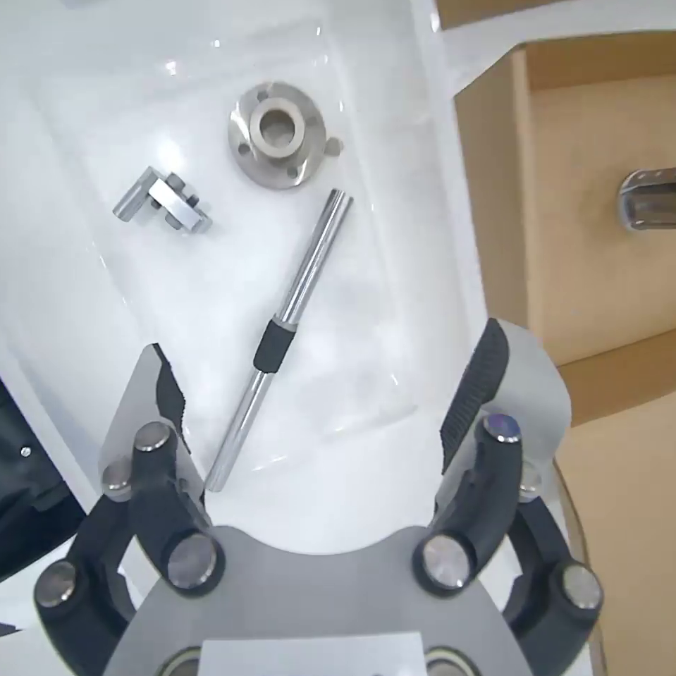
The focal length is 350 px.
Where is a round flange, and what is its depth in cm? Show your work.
Position in the image: (278, 132)
Edges: (247, 91), (307, 180)
Span in the image = √((307 − 247)² + (180 − 91)²) = 107 px
Real span ≈ 6.0 cm
Distance from the camera = focal length × real span / span in the image = 350 × 6.0 / 107 = 19.6 cm
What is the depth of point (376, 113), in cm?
21.1
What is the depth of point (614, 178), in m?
0.235
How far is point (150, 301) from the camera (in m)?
0.218
